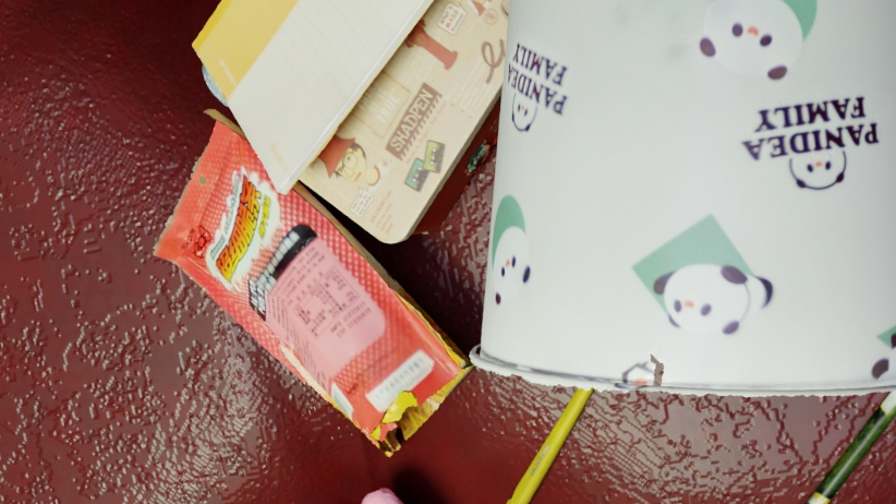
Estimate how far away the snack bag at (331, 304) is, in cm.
60.7
